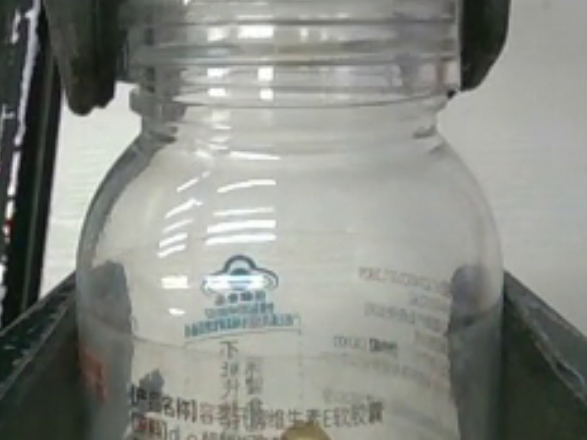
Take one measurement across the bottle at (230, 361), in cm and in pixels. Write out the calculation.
Real size ≈ 4.7 cm
Edge pixels: (82, 361), (497, 361)
Size in pixels = 497 - 82 = 415 px
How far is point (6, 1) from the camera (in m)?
0.41
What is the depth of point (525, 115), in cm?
36.0
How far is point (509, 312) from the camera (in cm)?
12.1
